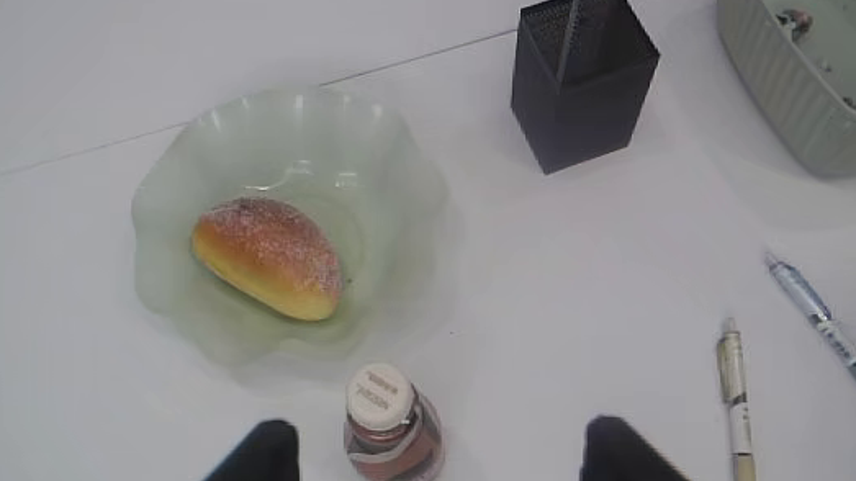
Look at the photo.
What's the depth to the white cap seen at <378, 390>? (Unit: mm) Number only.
384

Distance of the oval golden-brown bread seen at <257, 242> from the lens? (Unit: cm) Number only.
53.3

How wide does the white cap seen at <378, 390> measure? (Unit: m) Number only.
0.031

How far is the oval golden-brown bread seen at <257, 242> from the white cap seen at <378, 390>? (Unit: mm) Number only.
189

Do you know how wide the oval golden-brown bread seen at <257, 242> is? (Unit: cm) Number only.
6.6

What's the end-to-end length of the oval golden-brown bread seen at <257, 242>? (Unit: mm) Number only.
106

